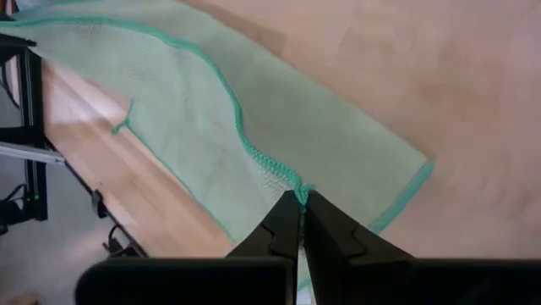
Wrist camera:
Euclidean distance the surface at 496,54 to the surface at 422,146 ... 3 inches
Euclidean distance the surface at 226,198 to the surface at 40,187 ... 27 inches
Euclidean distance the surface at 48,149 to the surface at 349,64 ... 29 inches
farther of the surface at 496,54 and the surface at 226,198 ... the surface at 226,198
